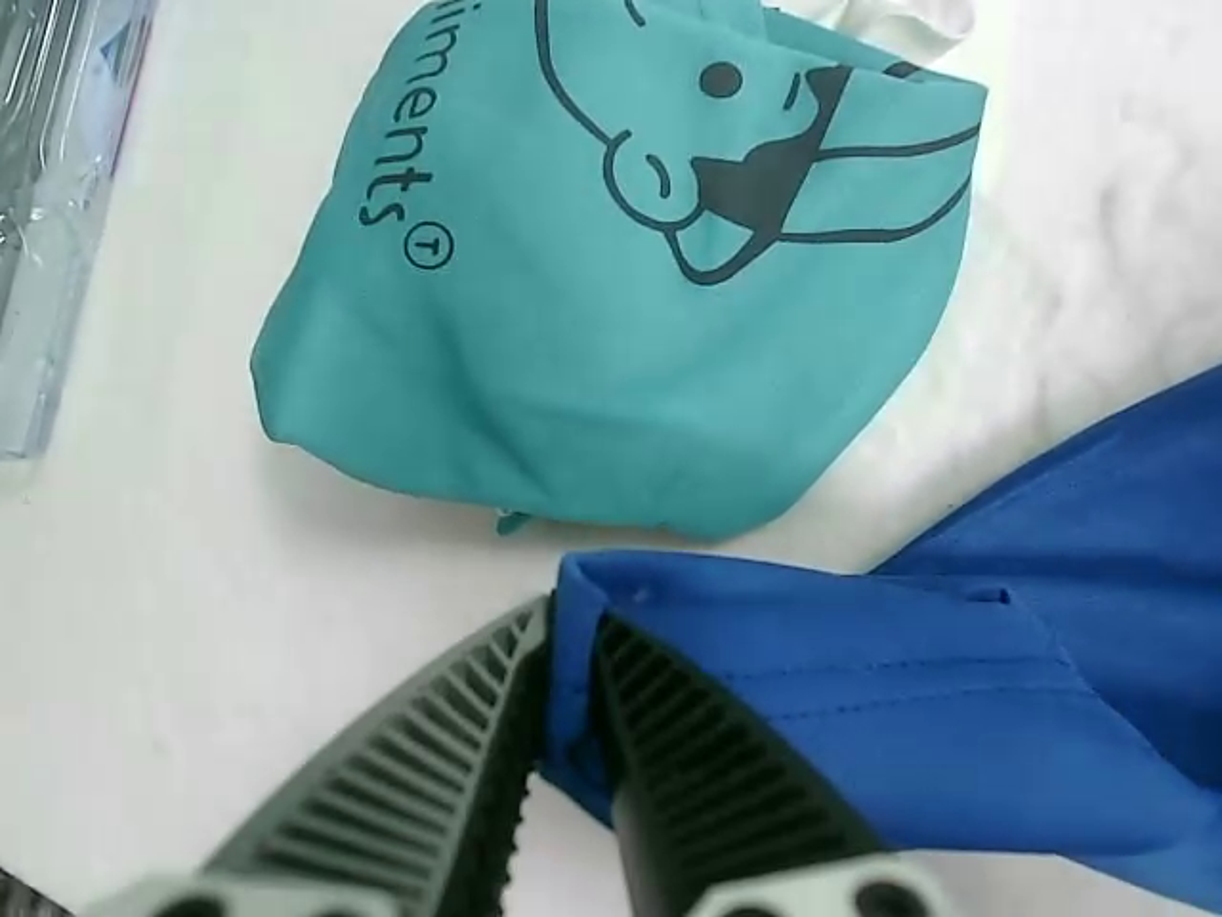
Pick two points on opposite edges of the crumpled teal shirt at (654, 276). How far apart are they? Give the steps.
True size ≈ 16.0 cm
Endpoints: (339, 156), (908, 373)
Apparent size = √((908 − 339)² + (373 − 156)²) = 609 px
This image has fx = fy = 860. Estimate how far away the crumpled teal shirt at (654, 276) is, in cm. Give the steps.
Distance = focal length × true size ÷ apparent size = 860 × 16.0 ÷ 609 = 22.6 cm
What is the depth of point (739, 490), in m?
0.22
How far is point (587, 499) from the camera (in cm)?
22.3
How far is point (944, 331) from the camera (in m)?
0.22
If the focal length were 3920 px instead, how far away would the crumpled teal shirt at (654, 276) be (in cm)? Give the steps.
Distance = focal length × true size ÷ apparent size = 3920 × 16.0 ÷ 609 = 103.0 cm
